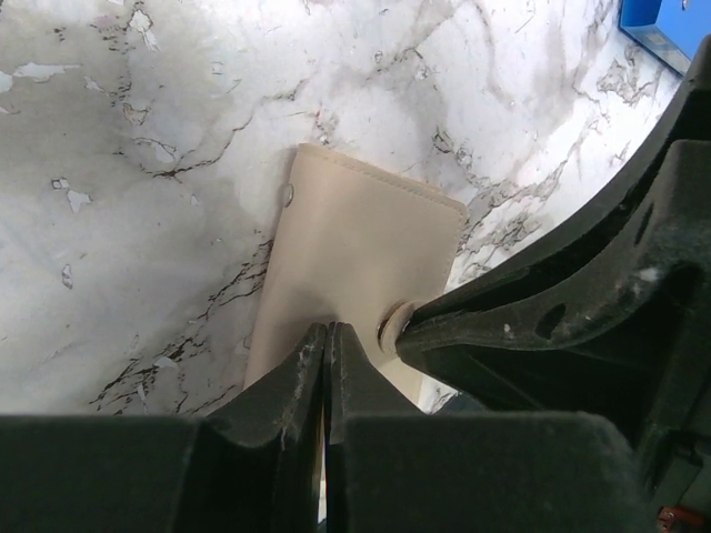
Prompt: Estimate depth: the spot at pixel column 401, row 180.
Response: 6.1 in

Prompt: Which of the spot at pixel column 498, row 375 and the spot at pixel column 500, row 67 is at the front, depth-wise?
Response: The spot at pixel column 498, row 375

Prompt: Tell me the distance between the spot at pixel column 362, row 151 and the spot at pixel column 401, row 180.
Response: 0.8 in

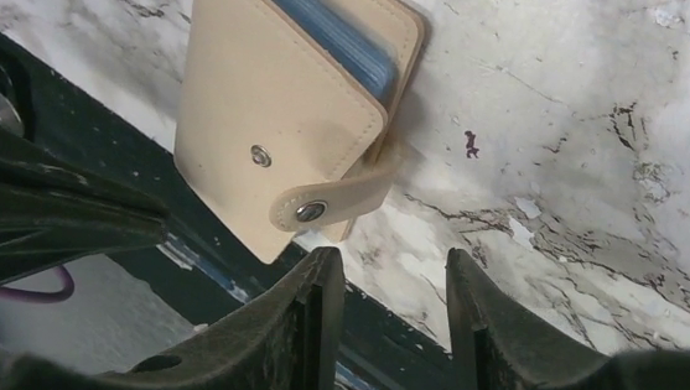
Prompt: Estimate depth: the spot at pixel column 615, row 279.
Response: 6.1 in

Prompt: Which of the spot at pixel column 664, row 242 and the spot at pixel column 89, row 113 is at the front, depth-wise?
Response: The spot at pixel column 664, row 242

Prompt: Tell me the distance between the spot at pixel column 596, row 72 and the spot at pixel column 664, row 242.
Response: 2.0 in

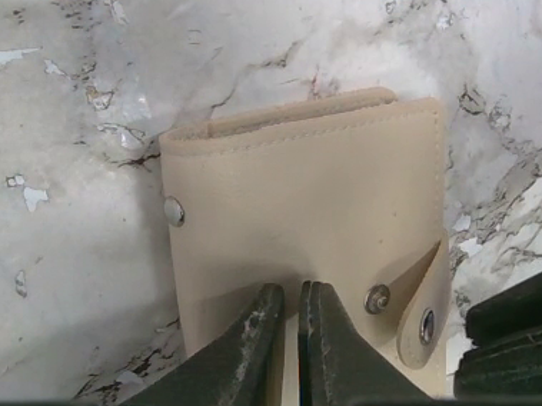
Prompt: Estimate depth: the spot at pixel column 102, row 33.
Response: 5.2 in

Prompt: Which of the spot at pixel column 441, row 43 and the spot at pixel column 246, row 36 is at the front, depth-wise?
Response: The spot at pixel column 246, row 36

Prompt: Tell me the distance between the spot at pixel column 441, row 43 and the spot at pixel column 102, row 33.
Response: 4.0 in

